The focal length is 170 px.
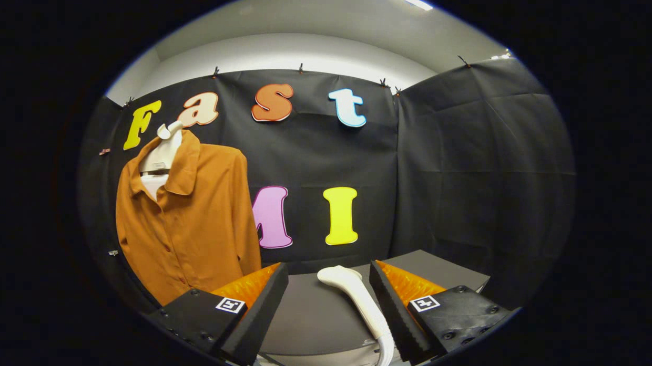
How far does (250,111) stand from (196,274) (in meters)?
0.776

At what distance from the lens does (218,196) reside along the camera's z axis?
0.283 metres

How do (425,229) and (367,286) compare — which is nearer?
(367,286)

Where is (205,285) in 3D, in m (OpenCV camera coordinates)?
(-0.261, 0.245, 0.230)

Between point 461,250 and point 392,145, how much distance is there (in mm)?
771

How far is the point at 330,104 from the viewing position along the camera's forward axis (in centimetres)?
82.7

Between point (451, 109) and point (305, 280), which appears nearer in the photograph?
point (305, 280)

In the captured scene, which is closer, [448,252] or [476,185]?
[476,185]

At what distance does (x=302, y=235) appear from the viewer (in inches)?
29.47

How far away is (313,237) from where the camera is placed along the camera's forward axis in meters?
0.765

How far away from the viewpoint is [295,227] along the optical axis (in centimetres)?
74.0

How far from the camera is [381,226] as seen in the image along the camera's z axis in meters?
0.896

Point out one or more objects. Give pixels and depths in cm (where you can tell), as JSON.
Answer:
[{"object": "white hanger", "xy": [165, 147]}, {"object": "grey table", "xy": [310, 316], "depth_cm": 23.2}]

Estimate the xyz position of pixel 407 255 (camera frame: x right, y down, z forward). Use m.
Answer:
(0.258, 0.259, 0.453)

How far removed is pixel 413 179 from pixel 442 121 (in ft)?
1.415

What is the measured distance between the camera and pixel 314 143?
79.7 cm

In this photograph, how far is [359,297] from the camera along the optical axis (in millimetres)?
240

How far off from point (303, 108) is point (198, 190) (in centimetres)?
68.8
